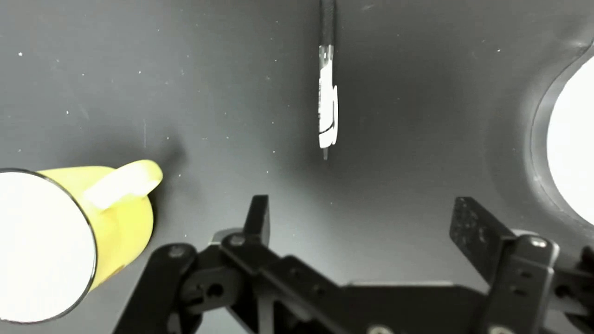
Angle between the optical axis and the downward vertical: 6 deg
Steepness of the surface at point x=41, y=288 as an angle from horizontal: 6 deg
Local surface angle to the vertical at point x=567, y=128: 76 deg
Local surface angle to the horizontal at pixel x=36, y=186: 8 deg
